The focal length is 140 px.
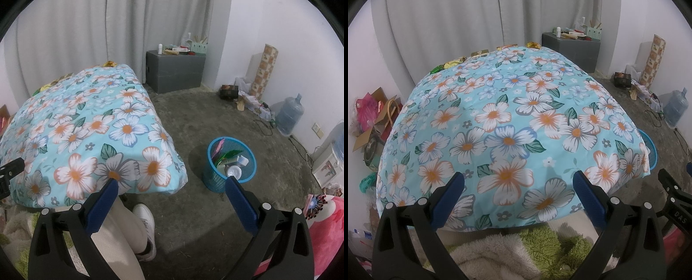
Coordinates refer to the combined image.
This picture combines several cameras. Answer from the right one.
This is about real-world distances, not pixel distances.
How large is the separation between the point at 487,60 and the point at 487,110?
0.954ft

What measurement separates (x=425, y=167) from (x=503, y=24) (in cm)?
122.7

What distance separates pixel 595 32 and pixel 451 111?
153.7 cm

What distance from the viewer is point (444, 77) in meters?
0.371

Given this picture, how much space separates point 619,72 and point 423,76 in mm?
2156

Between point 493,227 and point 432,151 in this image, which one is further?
point 432,151

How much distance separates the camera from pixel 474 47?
3.013 feet

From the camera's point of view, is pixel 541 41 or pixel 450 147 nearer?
pixel 450 147

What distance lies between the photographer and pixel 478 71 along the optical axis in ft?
1.214

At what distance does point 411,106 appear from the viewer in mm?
304

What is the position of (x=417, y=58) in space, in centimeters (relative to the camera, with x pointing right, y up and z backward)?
(-91.1, 71.1, -77.6)

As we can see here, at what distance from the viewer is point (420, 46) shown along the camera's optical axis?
2.332 feet

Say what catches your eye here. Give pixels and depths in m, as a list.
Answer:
- green wrapper (436, 69): 0.446 m
- small box (479, 53): 0.452 m
- blue floral cloth (509, 119): 0.233 m
- yellow wrapper (454, 62): 0.437 m
- gold wrapper (533, 44): 0.468 m

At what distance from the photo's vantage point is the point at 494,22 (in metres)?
0.803

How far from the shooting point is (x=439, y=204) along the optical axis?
63mm

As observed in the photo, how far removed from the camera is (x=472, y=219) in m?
0.139

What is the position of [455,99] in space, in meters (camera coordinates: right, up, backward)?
(-0.153, 0.096, -0.288)
